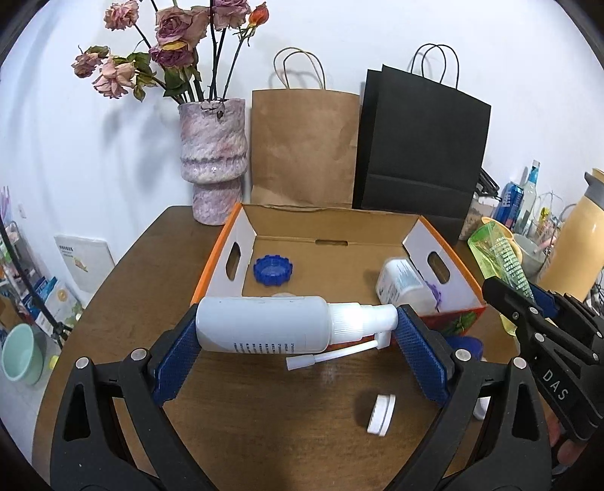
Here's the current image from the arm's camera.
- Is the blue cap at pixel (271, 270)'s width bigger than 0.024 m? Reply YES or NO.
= YES.
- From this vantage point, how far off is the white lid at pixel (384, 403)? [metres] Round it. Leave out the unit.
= 0.15
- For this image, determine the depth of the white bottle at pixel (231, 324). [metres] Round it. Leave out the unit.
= 0.09
